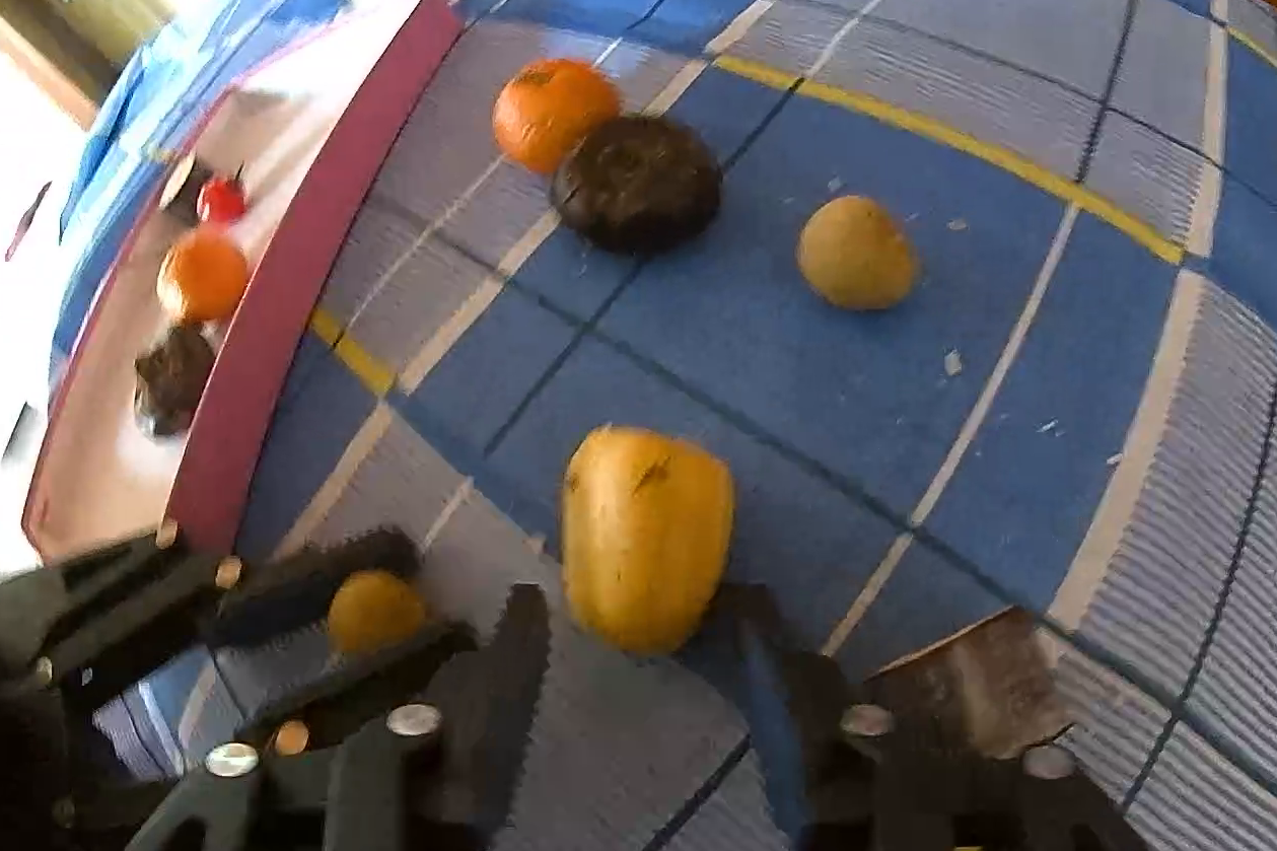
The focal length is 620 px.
Operator: which way does the yellow fruit at pixel (649, 506) move in the image to get to the pink tray at pixel (316, 117), up or down? Return JSON.
Robot: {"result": "up"}
Operator: If we moved the pink tray at pixel (316, 117) instead of the camera, which way sideways would it need to go to be horizontally centred in the photo? Return JSON.
Robot: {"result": "right"}
Operator: Is the width of the yellow fruit at pixel (649, 506) shorter than 0.7 in? Return JSON.
Robot: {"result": false}
Operator: Which way does the pink tray at pixel (316, 117) need to move relative to the camera to reach the yellow fruit at pixel (649, 506), farther or closer? Return JSON.
Robot: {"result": "closer"}
